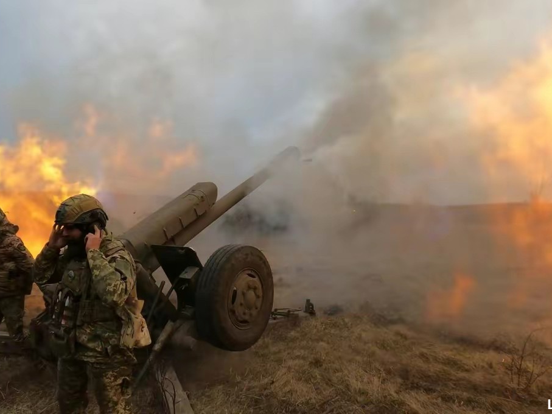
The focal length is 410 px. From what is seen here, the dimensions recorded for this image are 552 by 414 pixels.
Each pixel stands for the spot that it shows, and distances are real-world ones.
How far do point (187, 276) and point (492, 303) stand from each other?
4619mm

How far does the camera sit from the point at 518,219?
33.5 ft

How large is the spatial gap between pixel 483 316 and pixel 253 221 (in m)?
8.41

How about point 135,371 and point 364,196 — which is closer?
point 135,371

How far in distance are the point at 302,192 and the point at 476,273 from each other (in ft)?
16.2

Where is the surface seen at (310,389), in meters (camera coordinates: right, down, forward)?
(0.32, 1.70, 3.82)

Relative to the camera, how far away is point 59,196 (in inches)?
338

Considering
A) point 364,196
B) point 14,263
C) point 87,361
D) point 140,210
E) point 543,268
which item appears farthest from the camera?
point 364,196

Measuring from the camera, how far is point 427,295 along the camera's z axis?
6.55 meters

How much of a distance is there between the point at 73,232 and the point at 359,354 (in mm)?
3299

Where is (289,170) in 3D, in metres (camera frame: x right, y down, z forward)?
(0.33, -0.89, 9.90)

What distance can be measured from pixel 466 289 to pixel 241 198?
13.2 ft

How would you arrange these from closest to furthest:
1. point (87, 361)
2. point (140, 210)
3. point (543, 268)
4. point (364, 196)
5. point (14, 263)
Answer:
point (87, 361) → point (14, 263) → point (543, 268) → point (140, 210) → point (364, 196)

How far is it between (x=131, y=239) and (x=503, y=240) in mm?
8308

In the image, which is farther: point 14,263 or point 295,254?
point 295,254

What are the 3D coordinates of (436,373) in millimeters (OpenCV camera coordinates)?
(1600, 1658, 4036)

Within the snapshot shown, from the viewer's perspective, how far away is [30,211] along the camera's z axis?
28.6ft

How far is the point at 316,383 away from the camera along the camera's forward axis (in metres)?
3.93

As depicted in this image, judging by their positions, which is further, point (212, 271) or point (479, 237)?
point (479, 237)

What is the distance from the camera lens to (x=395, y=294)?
22.4 ft

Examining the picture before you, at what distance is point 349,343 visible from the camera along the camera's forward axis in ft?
15.9

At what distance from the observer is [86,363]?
2.71m

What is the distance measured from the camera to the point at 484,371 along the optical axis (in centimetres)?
407
